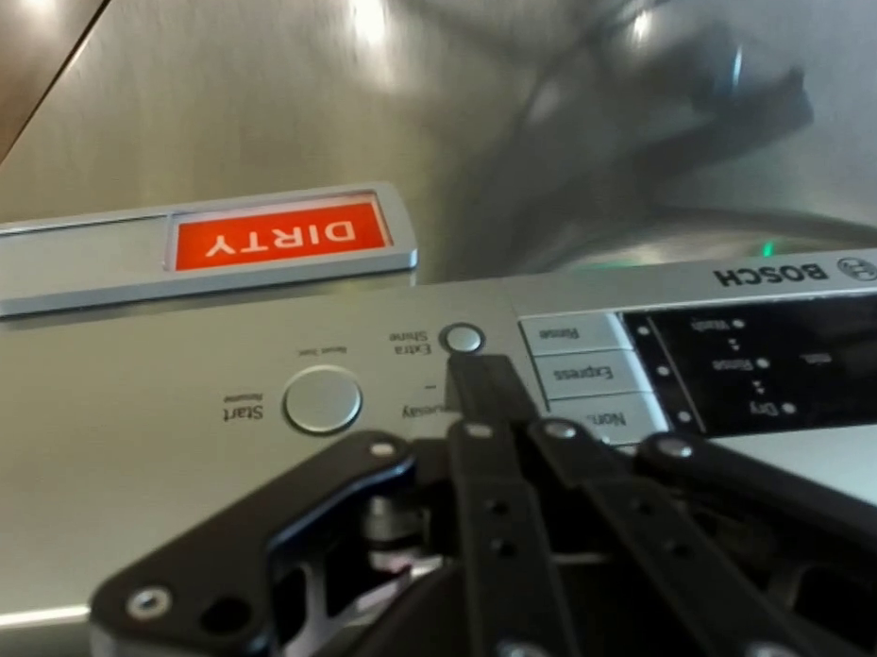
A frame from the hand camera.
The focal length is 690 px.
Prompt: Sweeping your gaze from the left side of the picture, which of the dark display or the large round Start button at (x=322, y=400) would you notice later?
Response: The dark display.

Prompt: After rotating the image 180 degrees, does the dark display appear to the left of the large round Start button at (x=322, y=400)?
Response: Yes.

